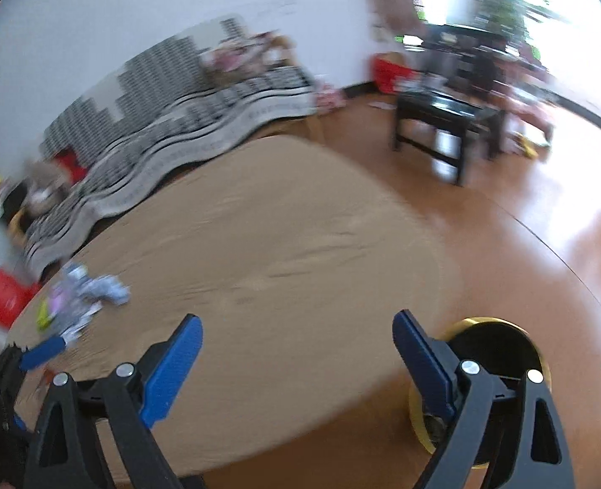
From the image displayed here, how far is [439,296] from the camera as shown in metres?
0.201

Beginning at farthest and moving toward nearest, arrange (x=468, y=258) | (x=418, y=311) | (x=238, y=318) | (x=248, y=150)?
(x=468, y=258)
(x=248, y=150)
(x=238, y=318)
(x=418, y=311)

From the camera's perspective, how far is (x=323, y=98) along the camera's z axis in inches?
62.55

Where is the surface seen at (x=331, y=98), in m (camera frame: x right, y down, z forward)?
(0.220, -1.040, 1.612)

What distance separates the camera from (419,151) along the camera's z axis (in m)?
1.108

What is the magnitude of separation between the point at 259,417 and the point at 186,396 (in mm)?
79

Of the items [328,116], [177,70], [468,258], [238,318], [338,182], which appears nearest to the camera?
[238,318]

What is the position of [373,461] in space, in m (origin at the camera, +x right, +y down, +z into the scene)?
(0.165, 0.483, 0.404)

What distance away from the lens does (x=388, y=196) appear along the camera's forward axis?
0.990ft

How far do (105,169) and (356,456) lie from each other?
131.6 cm

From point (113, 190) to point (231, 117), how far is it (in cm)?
56.4

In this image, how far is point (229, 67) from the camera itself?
2.943 ft

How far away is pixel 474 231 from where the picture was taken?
2.402ft

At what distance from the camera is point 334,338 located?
0.205 metres

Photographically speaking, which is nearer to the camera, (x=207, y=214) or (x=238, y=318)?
(x=238, y=318)

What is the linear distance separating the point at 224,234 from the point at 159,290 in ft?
0.387

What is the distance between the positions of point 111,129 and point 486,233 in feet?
6.092

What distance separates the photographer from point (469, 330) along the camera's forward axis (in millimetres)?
336

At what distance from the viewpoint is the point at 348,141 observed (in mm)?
1326

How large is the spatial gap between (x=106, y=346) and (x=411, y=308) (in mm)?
377

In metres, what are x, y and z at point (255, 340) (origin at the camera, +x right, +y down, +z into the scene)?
(-0.041, 0.088, 0.222)

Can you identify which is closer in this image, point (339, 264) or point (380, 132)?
point (339, 264)

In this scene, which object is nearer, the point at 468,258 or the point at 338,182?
the point at 338,182
